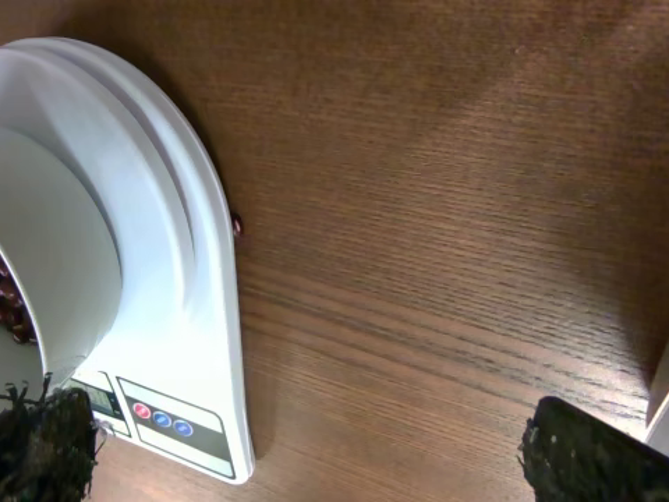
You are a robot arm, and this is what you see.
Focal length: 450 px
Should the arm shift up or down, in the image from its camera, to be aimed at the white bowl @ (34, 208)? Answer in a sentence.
To face the white bowl @ (34, 208) head-on, the arm should shift in its camera frame up.

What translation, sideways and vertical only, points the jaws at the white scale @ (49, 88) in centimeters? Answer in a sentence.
Centering the claw on the white scale means moving it 9.6 centimetres left and 5.7 centimetres up.

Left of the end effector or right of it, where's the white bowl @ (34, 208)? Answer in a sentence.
Horizontally, the white bowl @ (34, 208) is offset from the gripper to the left.

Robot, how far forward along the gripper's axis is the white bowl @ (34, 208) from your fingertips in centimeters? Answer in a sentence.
Along where the gripper points, the separation between its tips and the white bowl @ (34, 208) is 6.2 centimetres.

